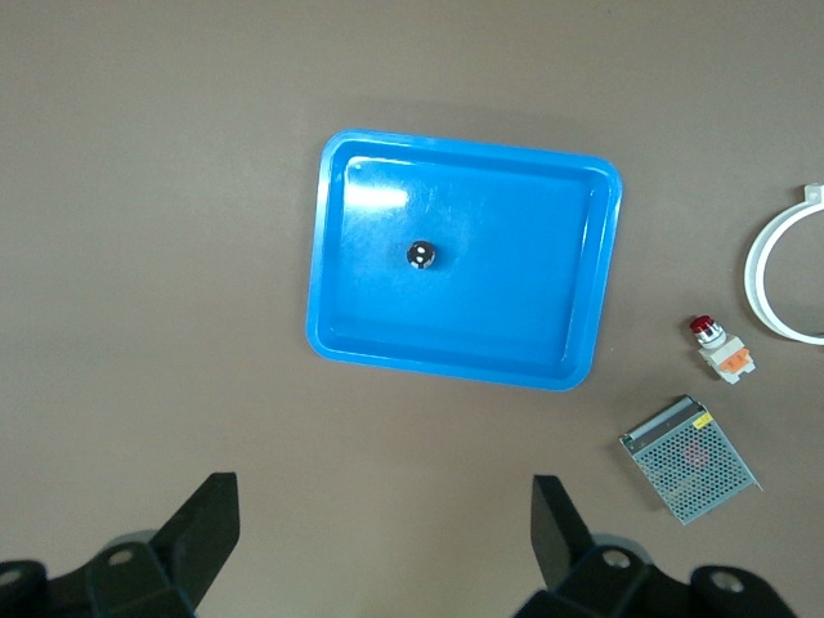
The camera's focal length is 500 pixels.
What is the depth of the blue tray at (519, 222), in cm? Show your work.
Real span ≈ 33.0 cm
Edges: (314, 240), (605, 277)
Span in pixels = √((605 - 314)² + (277 - 240)²) = 293 px
Depth = focal length · real span / span in pixels = 500 · 33.0 / 293 = 56.3 cm
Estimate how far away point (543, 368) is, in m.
0.591
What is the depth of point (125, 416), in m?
0.645
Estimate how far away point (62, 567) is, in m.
0.685
